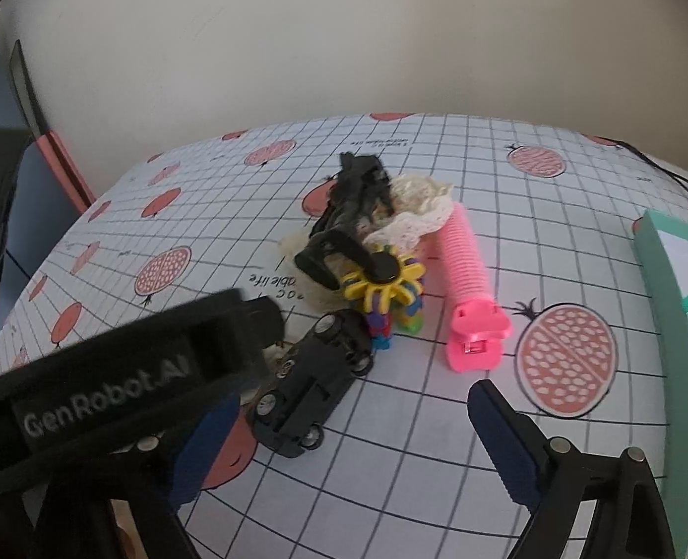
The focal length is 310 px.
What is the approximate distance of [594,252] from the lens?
157 millimetres

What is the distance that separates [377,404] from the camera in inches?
5.21

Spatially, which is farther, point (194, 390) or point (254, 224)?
point (254, 224)

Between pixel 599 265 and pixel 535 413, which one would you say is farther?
pixel 599 265

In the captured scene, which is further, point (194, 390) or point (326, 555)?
point (326, 555)

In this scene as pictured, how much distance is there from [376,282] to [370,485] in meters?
0.088

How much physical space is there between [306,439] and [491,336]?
9.2 centimetres

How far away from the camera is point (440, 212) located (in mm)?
152

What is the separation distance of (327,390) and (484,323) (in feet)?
0.240

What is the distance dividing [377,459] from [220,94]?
26.32 inches

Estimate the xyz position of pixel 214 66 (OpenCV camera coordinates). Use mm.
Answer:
(-261, -430, 462)

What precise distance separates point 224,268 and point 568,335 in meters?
0.236

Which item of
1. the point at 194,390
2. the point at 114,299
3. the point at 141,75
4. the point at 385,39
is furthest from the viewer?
the point at 141,75

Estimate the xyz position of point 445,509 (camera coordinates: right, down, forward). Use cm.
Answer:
(4.1, 9.3, 9.3)

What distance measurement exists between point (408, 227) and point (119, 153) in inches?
42.77

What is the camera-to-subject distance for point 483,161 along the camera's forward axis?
0.250 m

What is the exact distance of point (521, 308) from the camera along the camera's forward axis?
0.146 m

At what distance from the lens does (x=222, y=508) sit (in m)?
0.108

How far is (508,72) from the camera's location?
317 millimetres

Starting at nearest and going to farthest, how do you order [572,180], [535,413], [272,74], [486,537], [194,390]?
[194,390]
[486,537]
[535,413]
[572,180]
[272,74]

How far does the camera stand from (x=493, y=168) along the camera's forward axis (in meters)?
0.240

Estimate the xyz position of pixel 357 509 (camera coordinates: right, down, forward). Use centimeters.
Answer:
(0.5, 9.6, 10.1)

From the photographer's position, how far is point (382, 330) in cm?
13.6
